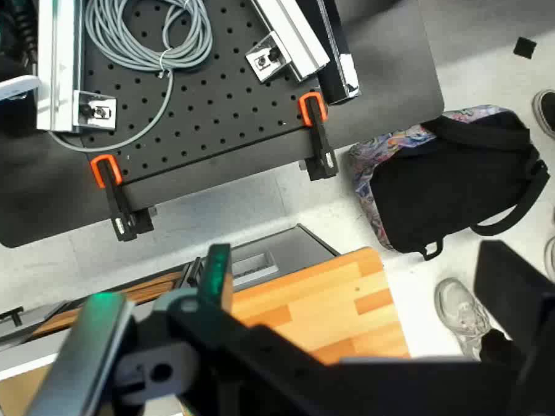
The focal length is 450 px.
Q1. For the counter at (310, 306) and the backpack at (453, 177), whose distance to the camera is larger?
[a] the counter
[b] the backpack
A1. [b] the backpack

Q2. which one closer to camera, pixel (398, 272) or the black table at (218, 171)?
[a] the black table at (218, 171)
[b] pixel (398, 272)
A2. [a] the black table at (218, 171)

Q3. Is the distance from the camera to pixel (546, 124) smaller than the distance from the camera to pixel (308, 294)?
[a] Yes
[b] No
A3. [b] No

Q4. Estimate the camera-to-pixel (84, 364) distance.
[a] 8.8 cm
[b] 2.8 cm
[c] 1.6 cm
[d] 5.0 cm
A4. [a] 8.8 cm

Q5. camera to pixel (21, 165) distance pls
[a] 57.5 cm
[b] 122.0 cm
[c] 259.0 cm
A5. [a] 57.5 cm

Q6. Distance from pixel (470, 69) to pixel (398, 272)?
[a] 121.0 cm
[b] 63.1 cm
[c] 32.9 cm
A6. [b] 63.1 cm

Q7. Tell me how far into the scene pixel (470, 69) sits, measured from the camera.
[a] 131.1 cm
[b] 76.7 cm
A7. [a] 131.1 cm

